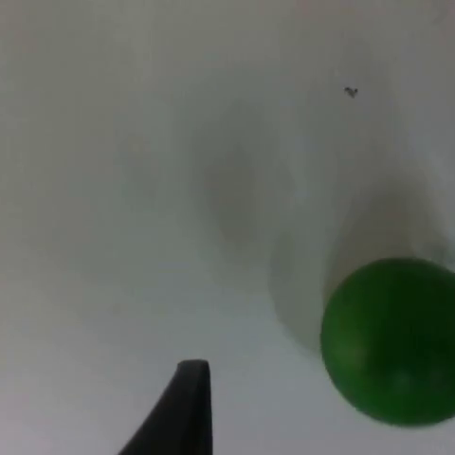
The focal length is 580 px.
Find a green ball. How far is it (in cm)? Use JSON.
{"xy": [407, 336], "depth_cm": 14.1}
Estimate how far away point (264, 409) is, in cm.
17.8
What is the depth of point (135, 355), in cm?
17.0
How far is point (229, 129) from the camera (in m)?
0.167
